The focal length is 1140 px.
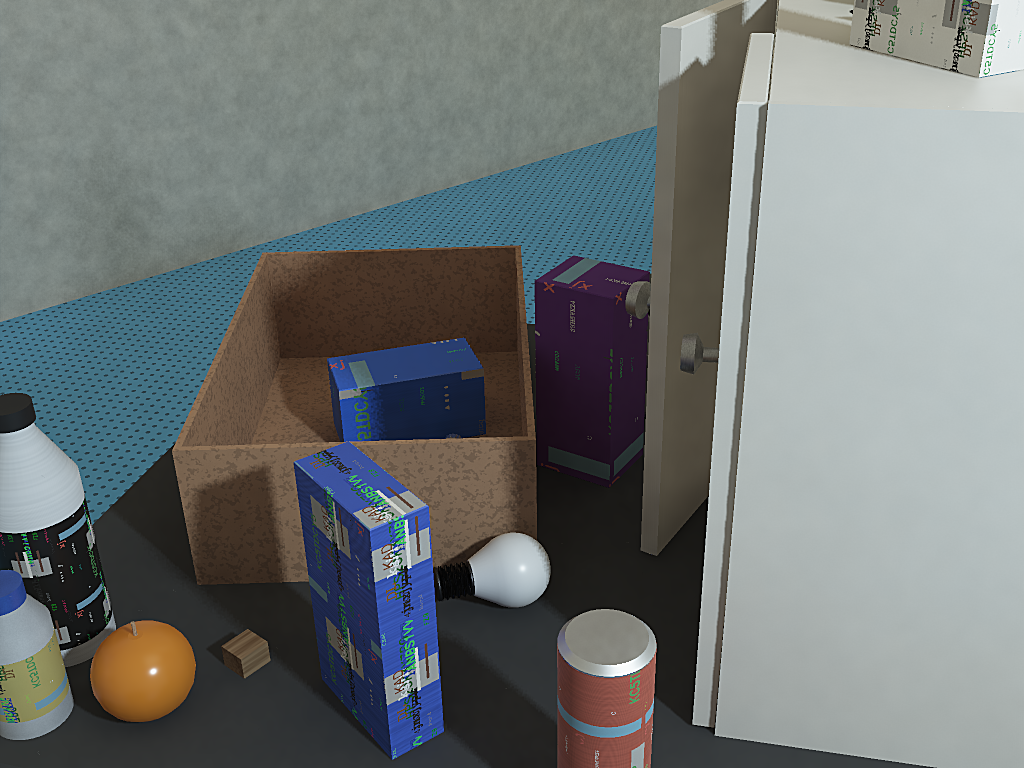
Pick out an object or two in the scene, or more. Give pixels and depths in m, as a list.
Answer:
- box (408, 393): 1.012 m
- bulb (498, 572): 0.813 m

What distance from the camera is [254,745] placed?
0.728 meters

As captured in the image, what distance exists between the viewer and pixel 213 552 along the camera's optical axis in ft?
2.821

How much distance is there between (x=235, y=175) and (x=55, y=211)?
1.933ft

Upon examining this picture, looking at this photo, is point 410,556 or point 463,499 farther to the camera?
point 463,499

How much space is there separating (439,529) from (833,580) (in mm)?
312

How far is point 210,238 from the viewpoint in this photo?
370.2 centimetres

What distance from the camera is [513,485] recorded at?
0.837m

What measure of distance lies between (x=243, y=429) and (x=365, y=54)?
3.076m

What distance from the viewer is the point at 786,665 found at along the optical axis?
688 millimetres

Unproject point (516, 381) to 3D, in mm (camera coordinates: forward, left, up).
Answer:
(1146, -5, 2)

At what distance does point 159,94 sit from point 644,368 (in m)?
2.837

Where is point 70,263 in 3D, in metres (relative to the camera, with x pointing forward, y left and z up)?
(3.414, 1.317, 0.360)

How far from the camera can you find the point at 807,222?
0.558 m

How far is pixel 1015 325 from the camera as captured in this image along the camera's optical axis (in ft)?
1.837

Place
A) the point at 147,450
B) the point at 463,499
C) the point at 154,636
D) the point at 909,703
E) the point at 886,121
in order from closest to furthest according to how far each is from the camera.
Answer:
the point at 886,121 → the point at 909,703 → the point at 154,636 → the point at 463,499 → the point at 147,450

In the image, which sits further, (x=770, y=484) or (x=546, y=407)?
(x=546, y=407)

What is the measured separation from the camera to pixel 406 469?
2.719ft
